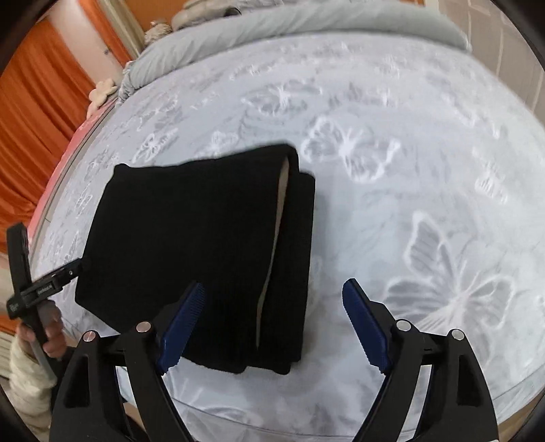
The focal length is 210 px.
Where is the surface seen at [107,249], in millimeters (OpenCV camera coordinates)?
(-209, 25, 205)

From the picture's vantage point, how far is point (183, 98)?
446 millimetres

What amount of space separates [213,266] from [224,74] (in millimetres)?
540

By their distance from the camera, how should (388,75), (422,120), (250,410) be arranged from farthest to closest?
(388,75) > (422,120) > (250,410)

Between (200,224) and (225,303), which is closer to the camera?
(225,303)

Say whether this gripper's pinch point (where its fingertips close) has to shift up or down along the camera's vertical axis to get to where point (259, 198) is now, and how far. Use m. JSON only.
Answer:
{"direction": "up", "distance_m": 0.061}

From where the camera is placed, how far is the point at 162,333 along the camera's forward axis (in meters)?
0.068

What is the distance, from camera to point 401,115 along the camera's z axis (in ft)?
0.735

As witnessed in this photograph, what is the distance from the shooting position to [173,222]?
0.186 meters

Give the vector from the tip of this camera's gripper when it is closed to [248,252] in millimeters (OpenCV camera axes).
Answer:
(-20, -19, 25)

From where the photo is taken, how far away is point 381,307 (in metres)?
0.084

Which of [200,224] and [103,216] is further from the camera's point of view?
[103,216]

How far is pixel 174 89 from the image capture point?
1.736 feet

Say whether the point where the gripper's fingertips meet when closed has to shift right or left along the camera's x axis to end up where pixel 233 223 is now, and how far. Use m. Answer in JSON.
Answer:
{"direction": "left", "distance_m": 0.033}

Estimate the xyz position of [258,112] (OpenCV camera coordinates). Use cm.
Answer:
(-2.5, -18.7, 30.0)

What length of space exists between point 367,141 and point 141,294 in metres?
0.294

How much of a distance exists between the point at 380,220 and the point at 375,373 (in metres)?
0.130

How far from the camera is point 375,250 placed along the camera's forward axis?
0.164 m

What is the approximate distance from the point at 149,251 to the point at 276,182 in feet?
0.458

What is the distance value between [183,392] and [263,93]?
1.471ft

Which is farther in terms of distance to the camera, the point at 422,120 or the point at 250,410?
the point at 422,120

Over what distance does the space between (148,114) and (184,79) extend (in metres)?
0.208

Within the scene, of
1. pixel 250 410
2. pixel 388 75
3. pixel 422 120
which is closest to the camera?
pixel 250 410

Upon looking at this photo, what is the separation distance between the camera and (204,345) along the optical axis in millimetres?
133

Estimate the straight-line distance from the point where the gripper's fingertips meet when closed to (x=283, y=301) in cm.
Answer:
2.3

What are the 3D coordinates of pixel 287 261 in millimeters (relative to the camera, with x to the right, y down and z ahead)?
(10, 24, 157)

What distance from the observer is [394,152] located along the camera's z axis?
20.1 cm
